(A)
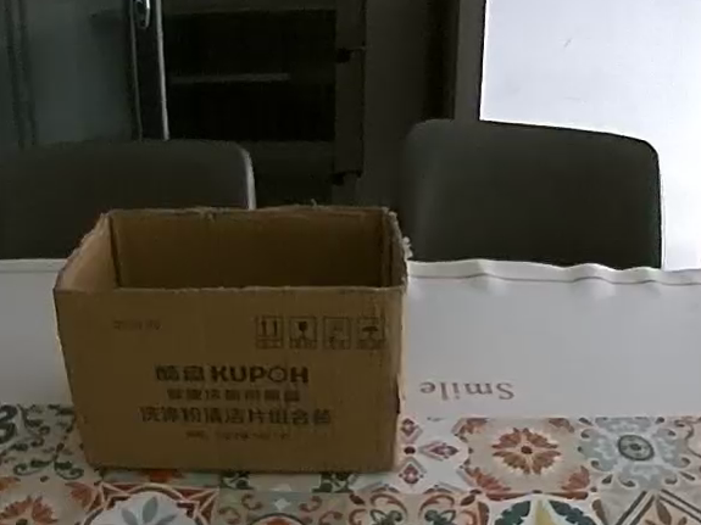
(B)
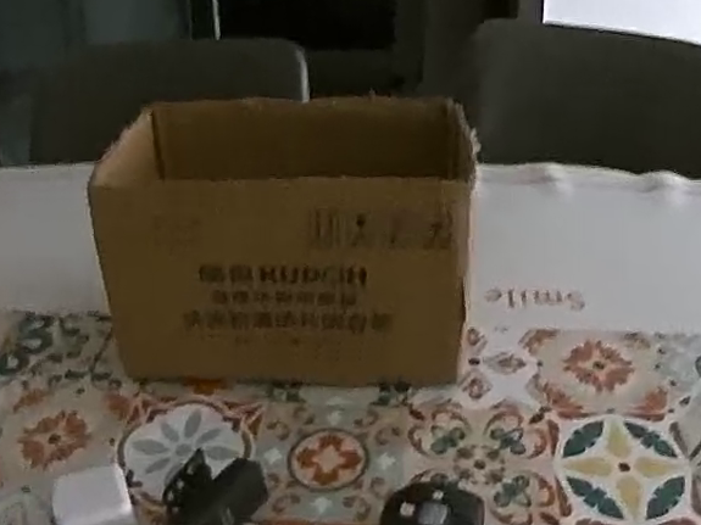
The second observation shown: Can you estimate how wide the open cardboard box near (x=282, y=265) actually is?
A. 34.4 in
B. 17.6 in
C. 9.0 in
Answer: C. 9.0 in
